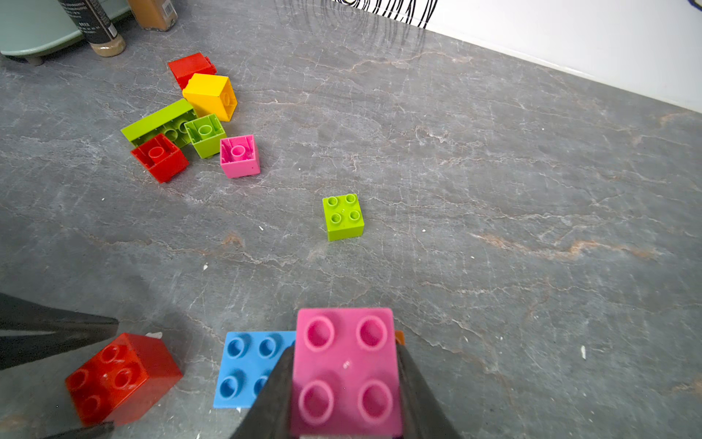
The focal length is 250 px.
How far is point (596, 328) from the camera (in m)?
0.197
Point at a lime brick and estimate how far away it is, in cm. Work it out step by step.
Position in the image: (206, 131)
Opposite edges: (199, 117), (215, 153)
Span in pixels = sqrt((215 - 199)^2 + (153 - 117)^2) = 39 px
Real span ≈ 3.8 cm
Depth = focal length * real span / span in pixels = 250 * 3.8 / 39 = 24.4 cm
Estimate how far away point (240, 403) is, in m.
0.116
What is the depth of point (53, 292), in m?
0.189
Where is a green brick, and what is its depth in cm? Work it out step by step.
Position in the image: (344, 223)
Opposite edges: (340, 196), (347, 238)
Span in pixels = sqrt((347 - 340)^2 + (238 - 196)^2) = 43 px
Real span ≈ 3.6 cm
Depth = focal length * real span / span in pixels = 250 * 3.6 / 43 = 20.9 cm
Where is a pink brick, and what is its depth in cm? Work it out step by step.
Position in the image: (344, 366)
Opposite edges: (293, 371), (397, 372)
Span in pixels = sqrt((397 - 293)^2 + (372 - 371)^2) = 104 px
Real span ≈ 3.1 cm
Depth = focal length * real span / span in pixels = 250 * 3.1 / 104 = 7.5 cm
